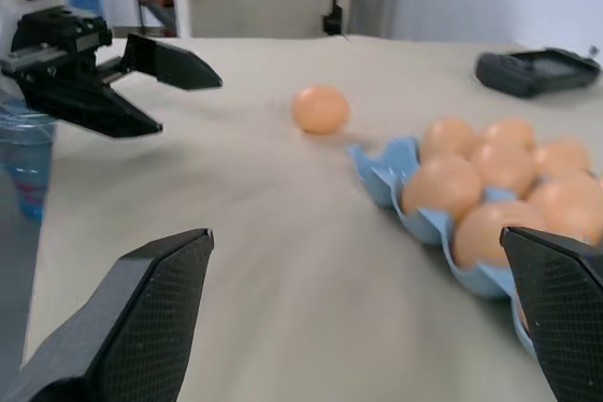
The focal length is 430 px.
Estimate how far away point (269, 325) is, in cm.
19.2
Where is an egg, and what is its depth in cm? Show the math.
Position in the image: (445, 185)
Edge pixels: (408, 181), (480, 191)
Size in pixels = √((480 - 408)² + (191 - 181)²) = 73 px
True size ≈ 4.0 cm
Distance from the camera = focal length · true size / size in pixels = 430 · 4.0 / 73 = 23.6 cm
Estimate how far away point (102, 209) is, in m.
0.26
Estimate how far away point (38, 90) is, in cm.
24.4
